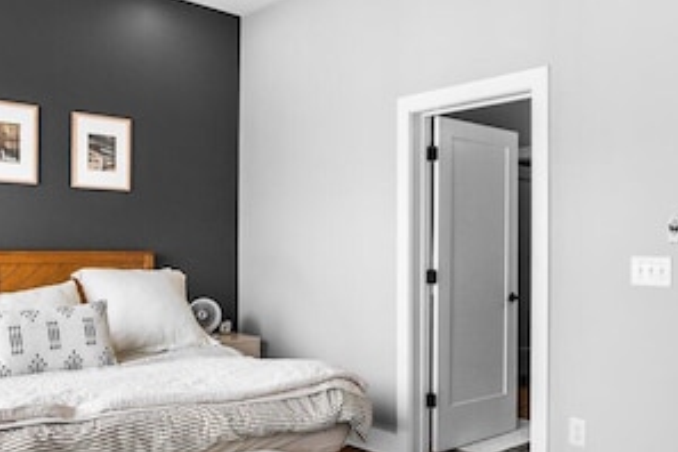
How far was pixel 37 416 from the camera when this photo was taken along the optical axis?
226cm

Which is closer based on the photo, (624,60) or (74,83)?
(624,60)

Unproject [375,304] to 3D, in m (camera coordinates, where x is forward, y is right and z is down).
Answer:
(4.11, 0.22, 0.46)

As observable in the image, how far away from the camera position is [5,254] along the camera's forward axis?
4.08m

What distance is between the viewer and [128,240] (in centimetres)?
463

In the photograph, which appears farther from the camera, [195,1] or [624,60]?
[195,1]

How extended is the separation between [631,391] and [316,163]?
235cm

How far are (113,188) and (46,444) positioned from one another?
258 cm

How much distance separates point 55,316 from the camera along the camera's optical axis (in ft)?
10.8

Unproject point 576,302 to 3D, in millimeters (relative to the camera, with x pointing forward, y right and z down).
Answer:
(3119, 1058, 341)

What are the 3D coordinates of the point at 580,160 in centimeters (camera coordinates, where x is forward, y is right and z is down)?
(312, 107, -28)

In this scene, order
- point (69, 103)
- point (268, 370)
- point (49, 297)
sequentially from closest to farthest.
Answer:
point (268, 370) < point (49, 297) < point (69, 103)

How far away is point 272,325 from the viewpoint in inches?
189

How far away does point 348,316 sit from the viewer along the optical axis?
4281 mm

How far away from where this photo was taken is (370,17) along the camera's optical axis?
4.16 metres

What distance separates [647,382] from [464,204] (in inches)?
62.7

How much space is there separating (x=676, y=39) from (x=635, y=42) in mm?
175

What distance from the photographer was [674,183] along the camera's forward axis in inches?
110

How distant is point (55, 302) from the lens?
3.58 meters

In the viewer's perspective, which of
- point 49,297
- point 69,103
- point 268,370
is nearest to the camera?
point 268,370

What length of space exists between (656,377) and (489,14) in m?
1.87

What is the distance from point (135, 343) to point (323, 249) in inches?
50.2
